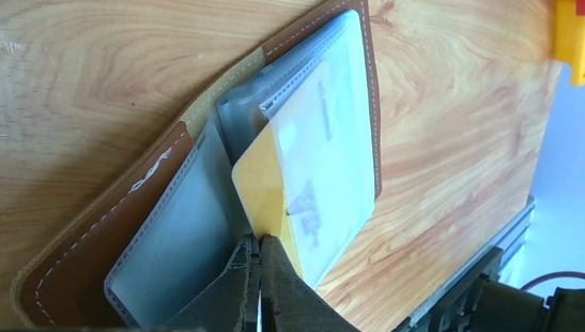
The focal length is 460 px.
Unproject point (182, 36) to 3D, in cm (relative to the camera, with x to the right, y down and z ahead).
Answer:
(-3.0, -3.4, 12.3)

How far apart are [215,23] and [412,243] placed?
230 millimetres

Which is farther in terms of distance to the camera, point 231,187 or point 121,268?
point 231,187

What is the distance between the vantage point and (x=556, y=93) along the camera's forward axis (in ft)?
2.16

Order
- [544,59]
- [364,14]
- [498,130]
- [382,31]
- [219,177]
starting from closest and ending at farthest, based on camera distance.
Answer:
[219,177], [364,14], [382,31], [498,130], [544,59]

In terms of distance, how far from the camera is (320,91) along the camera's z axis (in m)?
0.16

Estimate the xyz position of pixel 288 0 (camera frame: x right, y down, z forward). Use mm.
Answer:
(-2, -54, 155)

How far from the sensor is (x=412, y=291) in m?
0.34

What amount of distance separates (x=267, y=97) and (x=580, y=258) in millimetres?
701

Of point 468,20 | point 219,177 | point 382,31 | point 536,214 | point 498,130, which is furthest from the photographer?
point 536,214

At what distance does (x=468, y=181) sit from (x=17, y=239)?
357 mm

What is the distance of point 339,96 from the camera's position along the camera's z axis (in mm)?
172

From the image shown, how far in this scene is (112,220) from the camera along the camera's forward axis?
0.11m

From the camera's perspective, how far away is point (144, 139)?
12.1 cm

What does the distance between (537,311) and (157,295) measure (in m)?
0.41

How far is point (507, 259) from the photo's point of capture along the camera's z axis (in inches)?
24.53

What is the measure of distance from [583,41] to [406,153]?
32.4cm

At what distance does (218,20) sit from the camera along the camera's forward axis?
0.13 m

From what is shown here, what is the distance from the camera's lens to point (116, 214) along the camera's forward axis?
11.2cm

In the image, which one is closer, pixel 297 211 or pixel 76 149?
pixel 76 149

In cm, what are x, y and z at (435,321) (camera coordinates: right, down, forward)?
(12.1, 13.2, 39.3)

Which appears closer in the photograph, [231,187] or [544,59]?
[231,187]

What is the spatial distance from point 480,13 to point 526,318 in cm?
27.6
